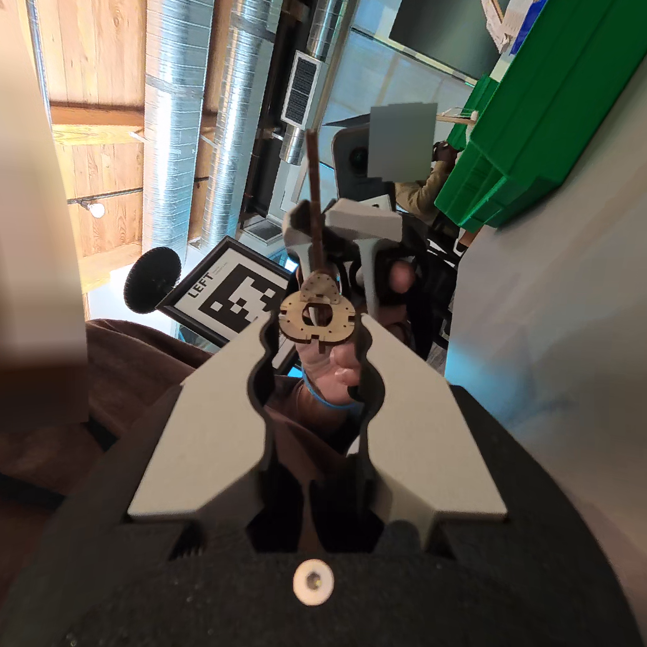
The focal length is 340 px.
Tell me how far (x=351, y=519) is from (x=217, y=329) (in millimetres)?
558

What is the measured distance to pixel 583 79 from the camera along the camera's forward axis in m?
0.337

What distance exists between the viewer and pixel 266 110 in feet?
14.201

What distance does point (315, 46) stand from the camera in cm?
398.9

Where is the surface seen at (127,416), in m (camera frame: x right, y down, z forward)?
(-0.187, 0.093, 0.311)

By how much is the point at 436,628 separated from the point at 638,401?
0.413ft

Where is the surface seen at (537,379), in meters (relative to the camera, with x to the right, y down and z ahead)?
(0.120, 0.034, 0.188)

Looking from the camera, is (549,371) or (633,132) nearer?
(549,371)

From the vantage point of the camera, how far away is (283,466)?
304 millimetres

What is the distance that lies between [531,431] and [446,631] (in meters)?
0.152

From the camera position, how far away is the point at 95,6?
249.8 centimetres

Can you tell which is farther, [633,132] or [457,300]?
[457,300]

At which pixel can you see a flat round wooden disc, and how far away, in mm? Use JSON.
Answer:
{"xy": [316, 318], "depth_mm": 154}

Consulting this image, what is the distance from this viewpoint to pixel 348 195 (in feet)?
0.906

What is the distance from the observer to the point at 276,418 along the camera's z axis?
366 millimetres

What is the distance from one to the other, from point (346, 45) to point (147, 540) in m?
5.702

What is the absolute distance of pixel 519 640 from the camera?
40 mm

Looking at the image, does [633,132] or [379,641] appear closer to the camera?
[379,641]

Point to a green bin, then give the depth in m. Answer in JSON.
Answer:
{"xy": [569, 93], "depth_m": 0.338}
